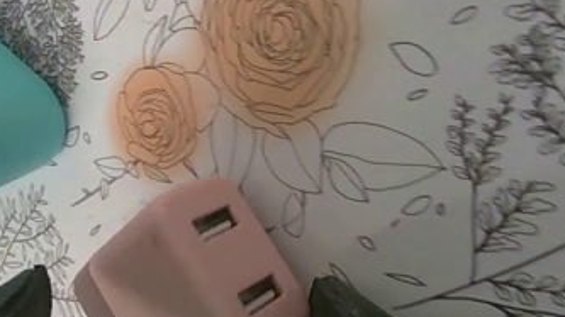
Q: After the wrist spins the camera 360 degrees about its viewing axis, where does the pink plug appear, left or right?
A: left
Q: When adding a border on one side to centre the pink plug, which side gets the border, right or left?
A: left
